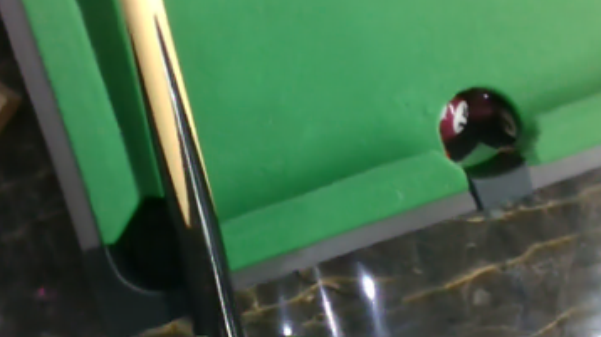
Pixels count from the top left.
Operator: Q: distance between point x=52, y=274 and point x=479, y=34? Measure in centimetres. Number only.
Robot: 23
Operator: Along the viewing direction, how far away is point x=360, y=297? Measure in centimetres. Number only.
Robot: 38
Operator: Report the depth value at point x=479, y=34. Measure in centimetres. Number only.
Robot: 32
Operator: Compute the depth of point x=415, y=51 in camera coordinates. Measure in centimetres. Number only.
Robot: 32
